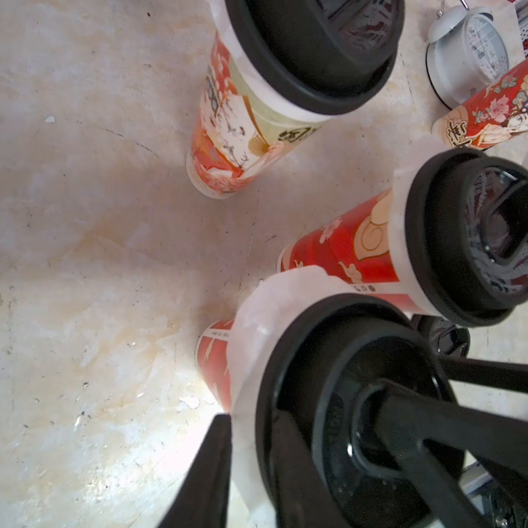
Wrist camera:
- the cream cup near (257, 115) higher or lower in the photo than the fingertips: higher
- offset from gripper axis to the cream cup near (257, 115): right 4mm, then up 81mm
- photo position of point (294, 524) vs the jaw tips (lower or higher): lower
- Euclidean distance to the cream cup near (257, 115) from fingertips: 133mm
